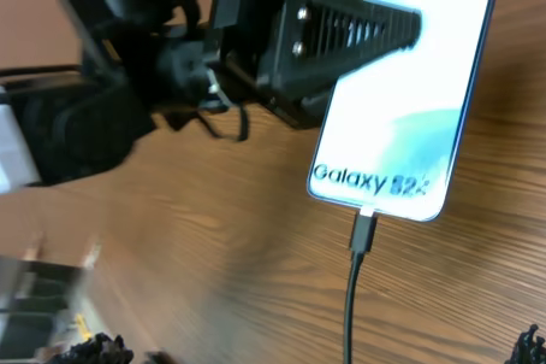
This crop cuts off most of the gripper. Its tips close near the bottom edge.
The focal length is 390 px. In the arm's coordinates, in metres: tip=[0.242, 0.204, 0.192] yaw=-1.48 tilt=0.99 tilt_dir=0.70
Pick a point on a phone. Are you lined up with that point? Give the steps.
Phone: pixel (392, 128)
Where the gripper would land if lowered vertically: (538, 353)
Error right in the picture ~ -0.022 m
Error up in the picture ~ 0.108 m
Picture right, in the arm's axes = (cos(yaw), sin(yaw)) = (cos(-1.48), sin(-1.48)) = (0.091, -0.996)
Picture up, in the arm's axes = (-sin(yaw), cos(yaw)) = (0.996, 0.091)
Move = error right * picture right + error up * picture up = -0.022 * (0.091, -0.996) + 0.108 * (0.996, 0.091) = (0.106, 0.032) m
Target = tip + move = (0.242, 0.204) + (0.106, 0.032) = (0.348, 0.236) m
Distance to move = sqrt(0.106**2 + 0.032**2) = 0.111 m
Lined up (within 0.02 m)? 0.111 >= 0.02, so no
